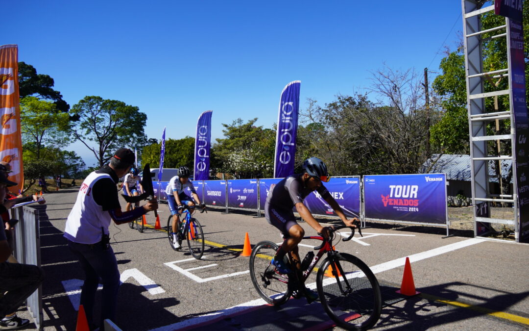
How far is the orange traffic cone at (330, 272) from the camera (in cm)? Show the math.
Edge pixels: (323, 274), (341, 274)
True span ≈ 19.3 cm
Apparent span = 341 - 323 = 18 px
Focal length ≈ 350 px
Distance from the camera = focal length × true span / apparent span = 350 × 19.3 / 18 = 375.3 cm
